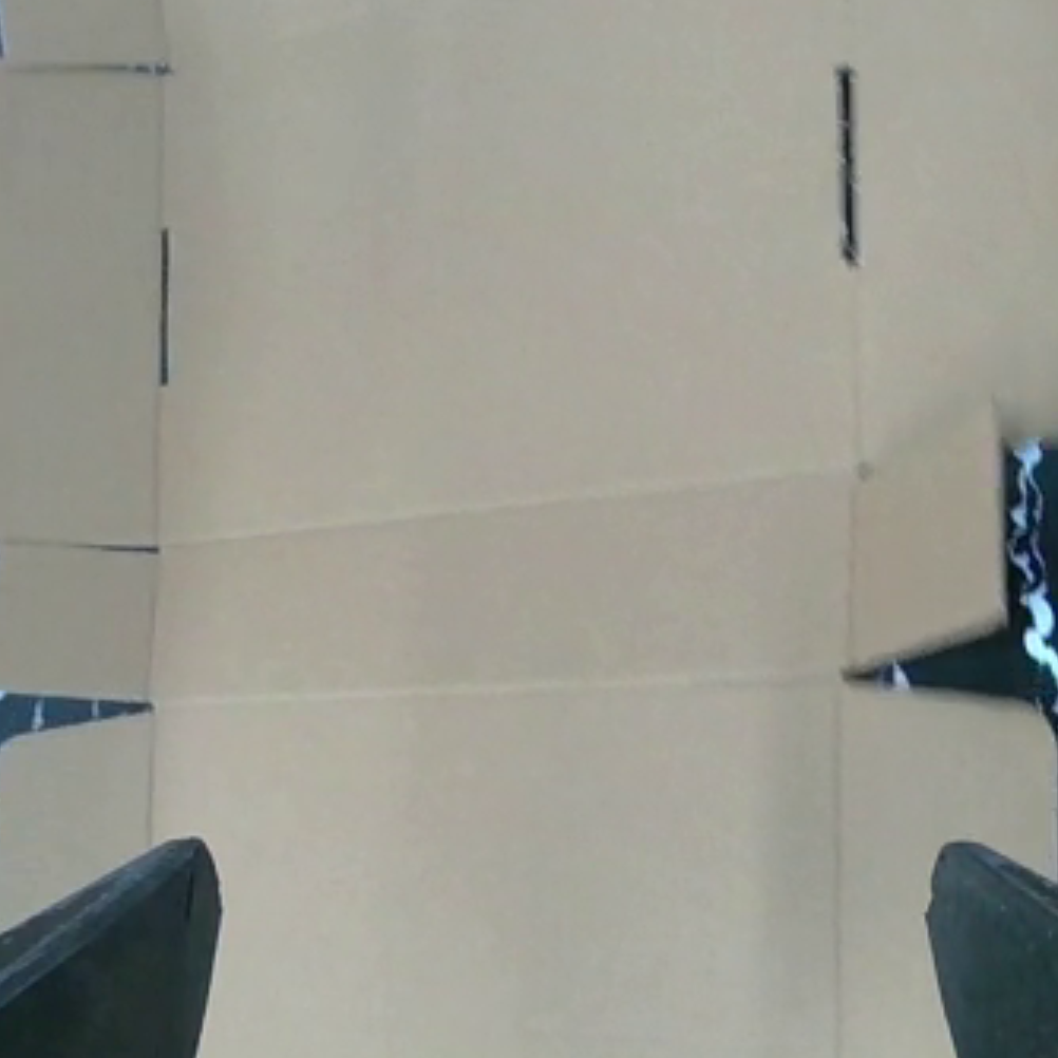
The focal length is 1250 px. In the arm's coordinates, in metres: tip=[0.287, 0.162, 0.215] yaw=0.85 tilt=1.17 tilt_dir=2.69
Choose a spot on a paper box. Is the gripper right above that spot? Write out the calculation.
Paper box: at (495, 343)
Spot straight below the gripper: (990, 922)
Gap right in the image ≈ -0.146 m
Gap up in the image ≈ 0.198 m
Image right, in the arm's axes = (cos(yaw), sin(yaw)) = (cos(0.85), sin(0.85)) = (0.660, 0.751)
Image up, in the arm's axes = (-sin(yaw), cos(yaw)) = (-0.751, 0.660)
Move = gap right × image right + gap up × image up = -0.146 × (0.660, 0.751) + 0.198 × (-0.751, 0.660) = (-0.245, 0.021) m
Goal = tip + move = (0.287, 0.162) + (-0.245, 0.021) = (0.042, 0.183) m
Length of the move = √((-0.245)² + 0.021²) = 0.246 m
Lined up (within 0.02 m)? 0.246 ≥ 0.02, so no
